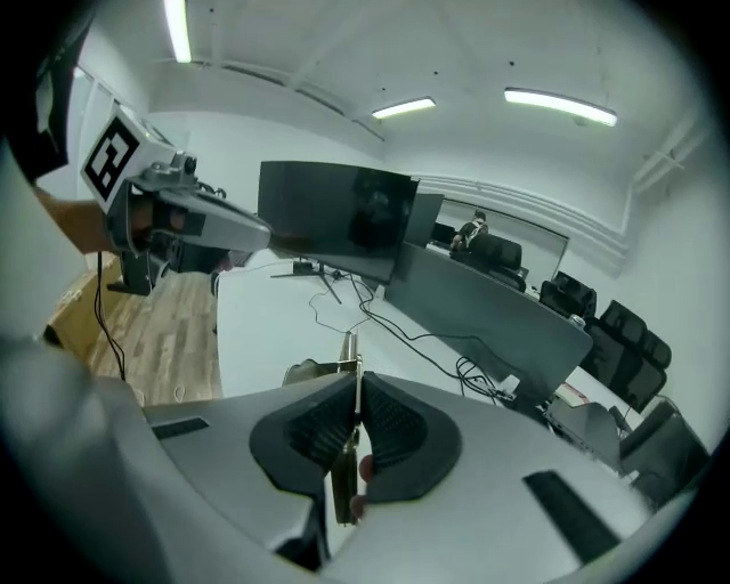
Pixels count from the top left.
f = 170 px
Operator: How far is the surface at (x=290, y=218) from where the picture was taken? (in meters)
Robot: 0.607 m
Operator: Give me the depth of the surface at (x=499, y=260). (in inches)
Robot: 37.0 in
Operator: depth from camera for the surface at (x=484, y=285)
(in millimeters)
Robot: 418 mm
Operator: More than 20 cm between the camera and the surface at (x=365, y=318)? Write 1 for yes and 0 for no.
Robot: 1
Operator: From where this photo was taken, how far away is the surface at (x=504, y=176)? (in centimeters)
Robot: 211.2 cm
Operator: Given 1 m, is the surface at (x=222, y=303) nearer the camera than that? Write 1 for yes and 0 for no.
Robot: 1
